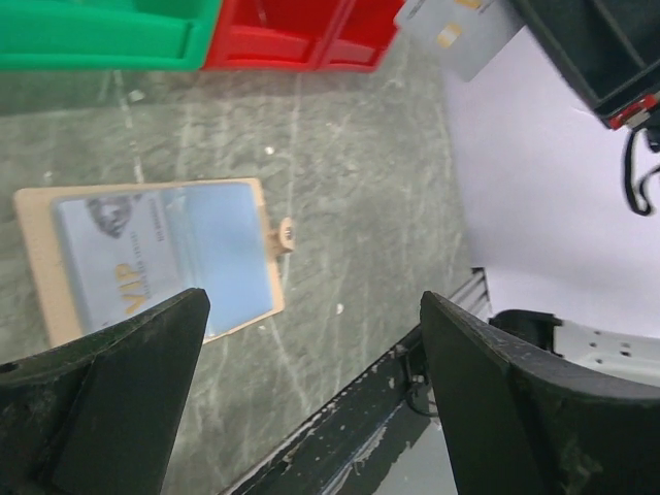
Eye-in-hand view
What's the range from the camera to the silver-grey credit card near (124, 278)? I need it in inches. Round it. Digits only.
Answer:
9
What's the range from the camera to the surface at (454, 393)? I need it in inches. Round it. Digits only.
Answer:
4
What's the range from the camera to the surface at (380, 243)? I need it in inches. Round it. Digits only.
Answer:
18
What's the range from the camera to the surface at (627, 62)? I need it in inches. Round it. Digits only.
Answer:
7
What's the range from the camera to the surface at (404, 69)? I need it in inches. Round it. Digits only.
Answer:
23
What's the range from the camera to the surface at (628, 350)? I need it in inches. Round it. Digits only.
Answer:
16
